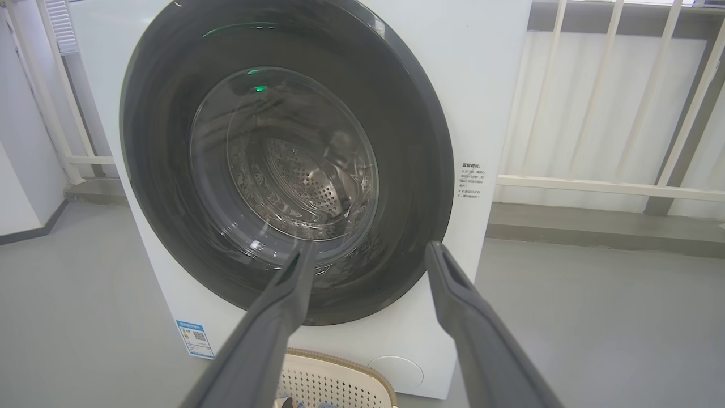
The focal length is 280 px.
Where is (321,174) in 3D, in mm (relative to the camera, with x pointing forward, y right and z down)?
(427, -61, -45)

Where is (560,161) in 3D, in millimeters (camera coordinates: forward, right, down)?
(1120, 815, -172)

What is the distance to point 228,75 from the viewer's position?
1.158ft

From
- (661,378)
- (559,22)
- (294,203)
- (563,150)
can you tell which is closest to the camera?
(294,203)

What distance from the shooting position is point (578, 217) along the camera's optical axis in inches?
46.45

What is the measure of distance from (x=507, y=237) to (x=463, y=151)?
0.965 m

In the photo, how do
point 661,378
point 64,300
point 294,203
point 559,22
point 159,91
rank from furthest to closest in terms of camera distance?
point 559,22, point 64,300, point 661,378, point 294,203, point 159,91

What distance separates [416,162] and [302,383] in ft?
1.493

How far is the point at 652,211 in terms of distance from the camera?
1171 mm

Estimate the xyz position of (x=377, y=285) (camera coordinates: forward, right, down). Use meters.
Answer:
(0.401, 0.023, 0.118)

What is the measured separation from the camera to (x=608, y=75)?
971 millimetres

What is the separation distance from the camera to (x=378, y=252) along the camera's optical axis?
39.4cm

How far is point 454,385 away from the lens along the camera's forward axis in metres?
0.556

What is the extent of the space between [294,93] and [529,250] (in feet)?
3.543

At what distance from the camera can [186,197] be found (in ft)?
1.402

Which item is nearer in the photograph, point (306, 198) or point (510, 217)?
point (306, 198)

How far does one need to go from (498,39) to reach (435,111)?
101 mm

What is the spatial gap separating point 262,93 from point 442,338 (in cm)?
46.7

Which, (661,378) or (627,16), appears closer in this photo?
(661,378)

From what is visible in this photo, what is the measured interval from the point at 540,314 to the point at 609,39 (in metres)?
0.961

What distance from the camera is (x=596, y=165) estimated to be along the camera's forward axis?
3.605 ft

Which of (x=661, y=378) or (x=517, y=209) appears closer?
(x=661, y=378)

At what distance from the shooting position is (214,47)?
1.062 ft
